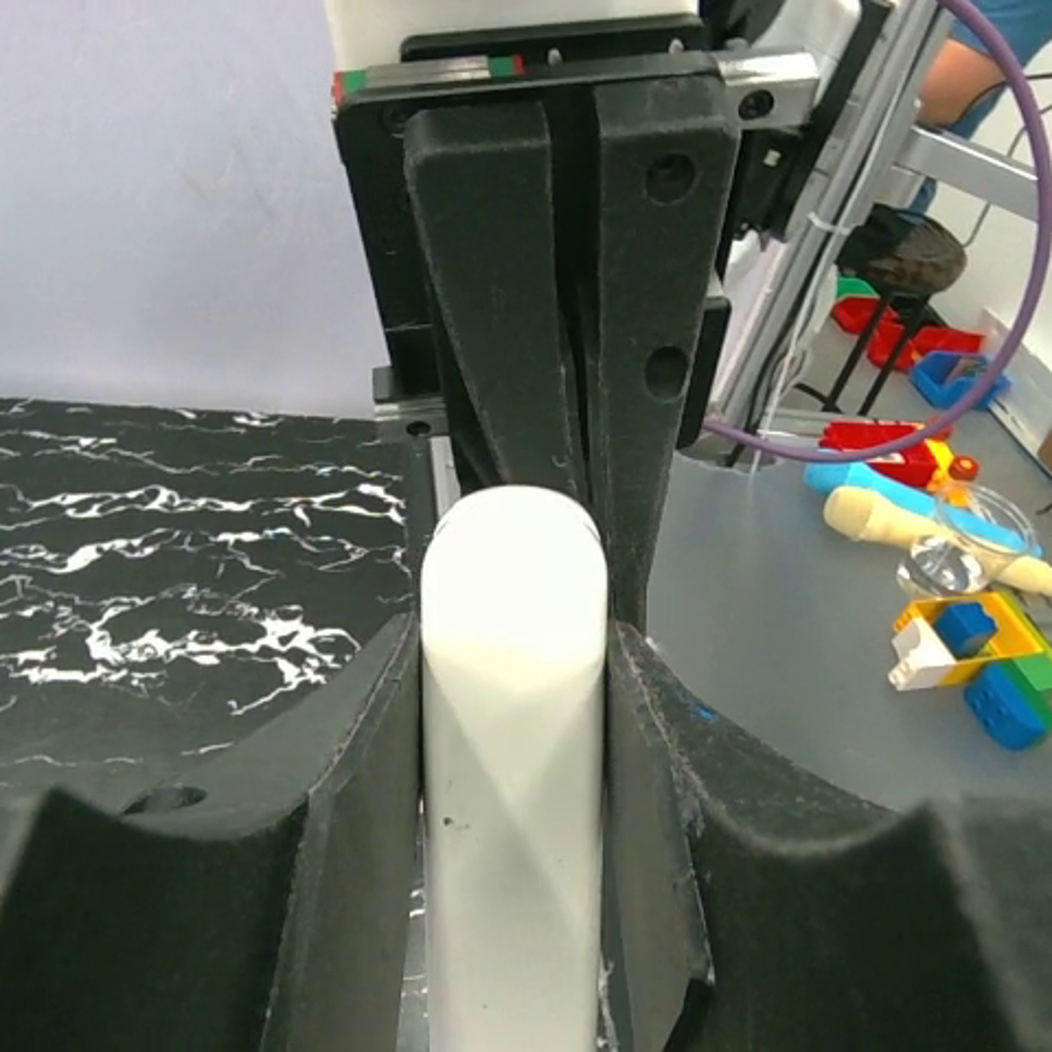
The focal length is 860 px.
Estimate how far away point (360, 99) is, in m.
0.128
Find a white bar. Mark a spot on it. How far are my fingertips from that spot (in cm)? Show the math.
Where the fingertips would meet: pixel (514, 638), depth ≈ 14.9 cm
White bar: pixel (513, 581), depth ≈ 12.8 cm
Ahead = object depth - fingertip depth = 12.8 - 14.9 = -2.1 cm
Right of the fingertips ≈ 0.0 cm
Down from the fingertips ≈ -1.1 cm
Distance = sqrt(ahead^2 + right^2 + down^2) = sqrt((-2.1)^2 + 0.0^2 + (-1.1)^2) = 2.4 cm
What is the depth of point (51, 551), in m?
0.603
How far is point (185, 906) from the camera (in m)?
0.050
